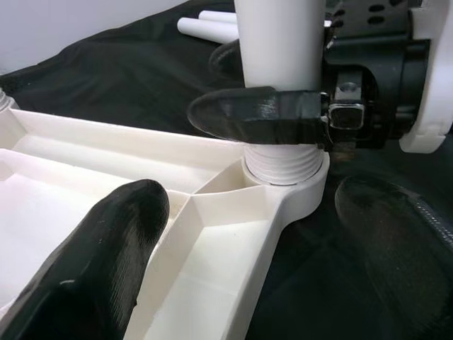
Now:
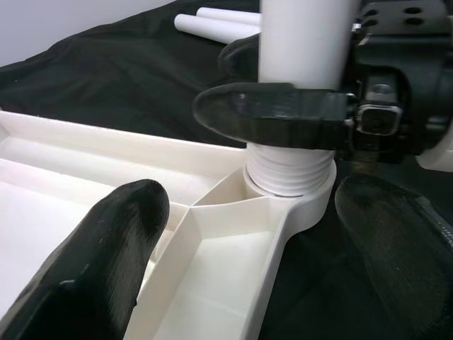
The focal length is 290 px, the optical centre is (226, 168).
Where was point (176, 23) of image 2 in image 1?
[179, 26]
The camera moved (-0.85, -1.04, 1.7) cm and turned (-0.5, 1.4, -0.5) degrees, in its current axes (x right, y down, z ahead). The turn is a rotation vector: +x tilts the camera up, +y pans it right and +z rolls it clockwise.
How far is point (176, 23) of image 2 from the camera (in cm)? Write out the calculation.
Same point in image 1: (179, 26)
Lens distortion: small
With the camera's turn undone = (179, 26) rotated by (0.5, -1.4, 0.5) degrees = (173, 22)
Parallax in x = 173 - 176 = -3 px, too small to triangulate
Depth by eye ≈ 47.8 cm
